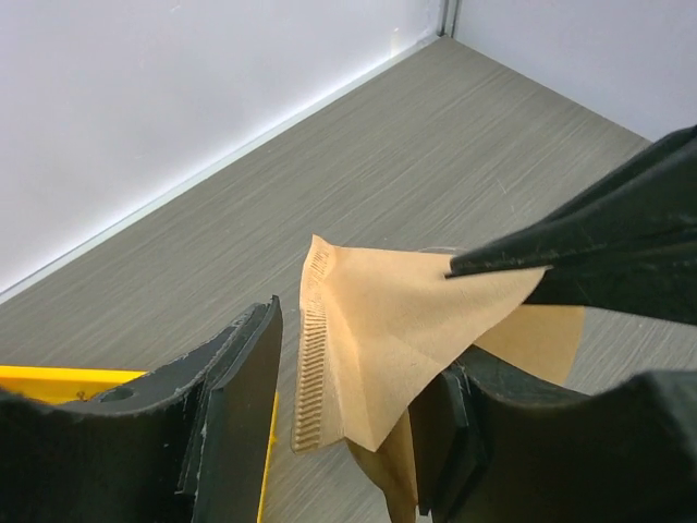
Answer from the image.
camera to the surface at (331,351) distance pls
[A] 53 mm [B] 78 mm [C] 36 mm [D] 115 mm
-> [D]
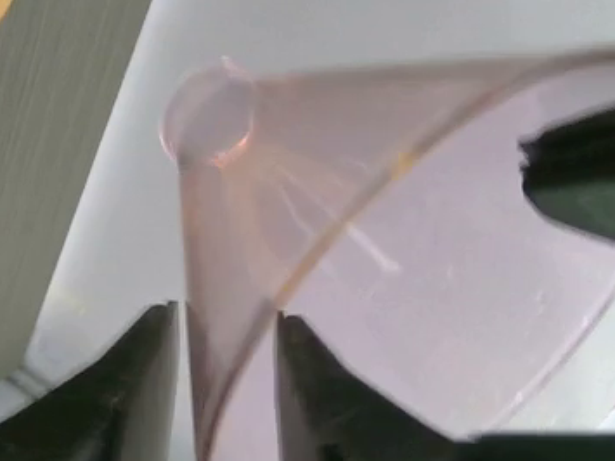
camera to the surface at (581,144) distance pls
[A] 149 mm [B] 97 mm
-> [A]
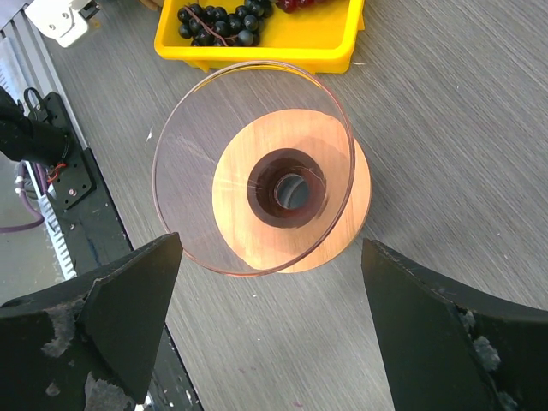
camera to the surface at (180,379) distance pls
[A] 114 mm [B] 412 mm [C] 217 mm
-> [B]
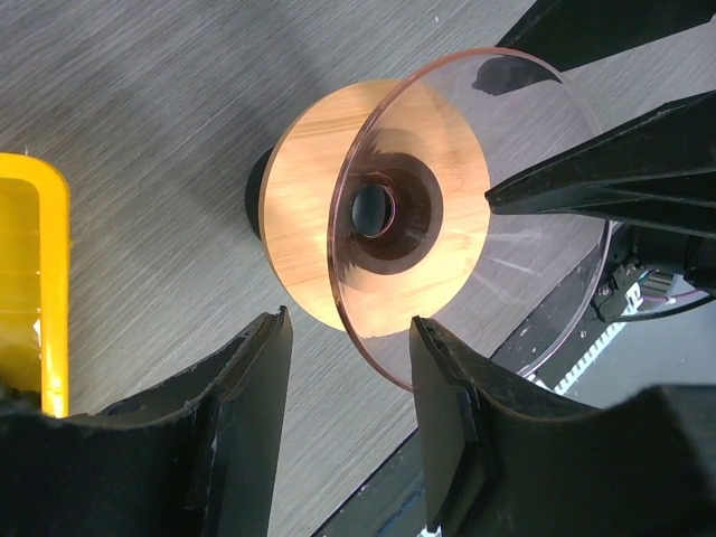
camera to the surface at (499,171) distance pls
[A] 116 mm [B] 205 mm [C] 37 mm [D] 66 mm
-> [B]
